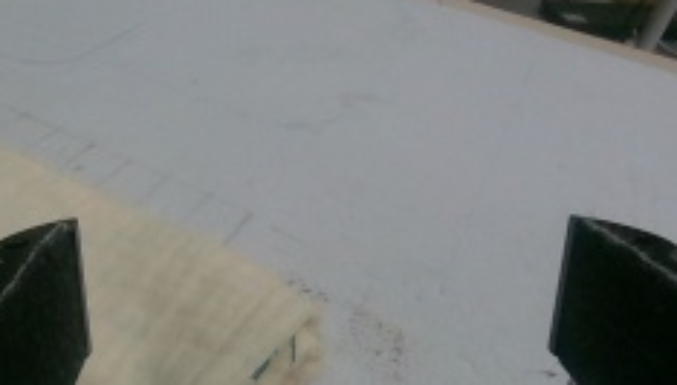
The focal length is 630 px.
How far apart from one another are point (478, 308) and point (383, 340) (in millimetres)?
40

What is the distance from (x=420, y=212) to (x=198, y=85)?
0.129 m

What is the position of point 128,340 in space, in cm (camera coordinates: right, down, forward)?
(-6.0, 4.2, 17.1)

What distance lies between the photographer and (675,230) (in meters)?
0.287

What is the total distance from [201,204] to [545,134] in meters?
0.181

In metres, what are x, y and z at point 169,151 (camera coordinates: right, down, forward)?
(-0.073, -0.017, 0.266)

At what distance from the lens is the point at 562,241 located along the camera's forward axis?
26.6 cm

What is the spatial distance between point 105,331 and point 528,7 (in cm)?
239.4

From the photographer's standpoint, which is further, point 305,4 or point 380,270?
point 305,4

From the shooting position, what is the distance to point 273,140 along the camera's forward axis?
0.285 meters

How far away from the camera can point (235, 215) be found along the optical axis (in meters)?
0.242

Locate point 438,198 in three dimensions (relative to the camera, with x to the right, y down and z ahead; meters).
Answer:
(0.041, 0.003, 0.274)

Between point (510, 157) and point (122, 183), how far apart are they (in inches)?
7.02

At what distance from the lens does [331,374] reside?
0.194m

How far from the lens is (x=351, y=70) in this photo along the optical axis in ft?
1.147

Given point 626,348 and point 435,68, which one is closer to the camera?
point 626,348

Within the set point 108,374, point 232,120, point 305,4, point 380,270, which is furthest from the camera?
point 305,4

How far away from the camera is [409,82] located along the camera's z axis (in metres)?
0.350

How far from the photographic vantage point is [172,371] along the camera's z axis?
160 millimetres

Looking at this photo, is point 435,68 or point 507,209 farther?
point 435,68

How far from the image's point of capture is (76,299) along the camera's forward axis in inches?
3.82

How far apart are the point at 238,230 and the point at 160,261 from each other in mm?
48

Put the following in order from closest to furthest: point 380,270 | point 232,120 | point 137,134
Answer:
1. point 380,270
2. point 137,134
3. point 232,120
